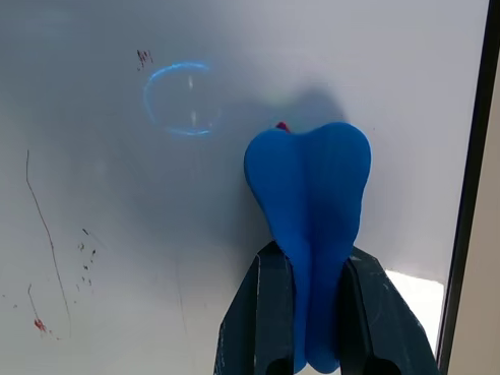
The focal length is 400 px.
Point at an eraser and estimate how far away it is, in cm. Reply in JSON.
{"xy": [309, 187], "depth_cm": 10.9}
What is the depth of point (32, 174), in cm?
11.9
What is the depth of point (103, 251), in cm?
13.4
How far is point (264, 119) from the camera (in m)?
0.13
